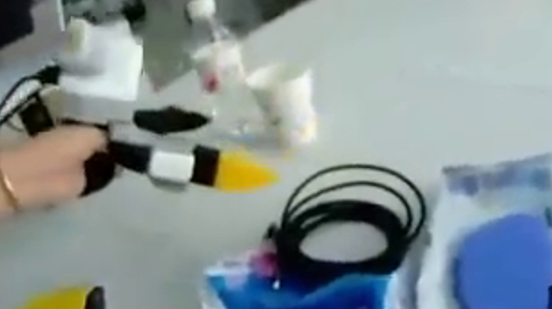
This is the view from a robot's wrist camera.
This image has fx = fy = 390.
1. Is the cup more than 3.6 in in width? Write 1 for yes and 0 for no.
0
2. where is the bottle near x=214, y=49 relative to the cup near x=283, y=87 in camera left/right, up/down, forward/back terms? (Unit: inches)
Left by 3.4 in, up by 1.9 in, forward by 1.4 in.
